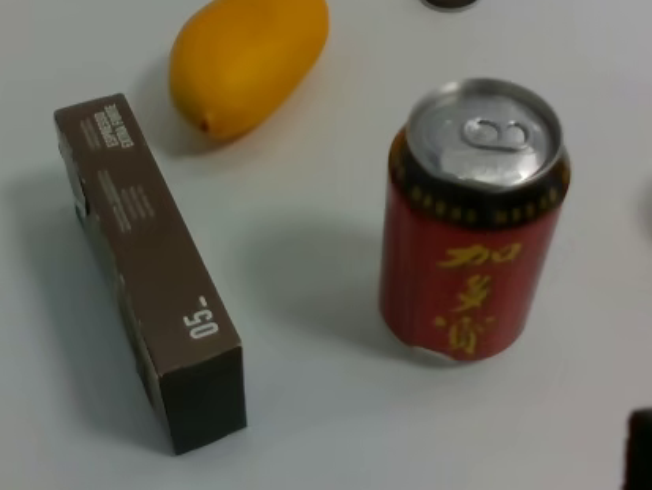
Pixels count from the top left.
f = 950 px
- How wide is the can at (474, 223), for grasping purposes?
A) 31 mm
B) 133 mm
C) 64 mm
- C
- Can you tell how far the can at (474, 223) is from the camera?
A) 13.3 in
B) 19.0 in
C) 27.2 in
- A
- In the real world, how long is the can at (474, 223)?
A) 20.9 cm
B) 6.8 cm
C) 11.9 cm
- C
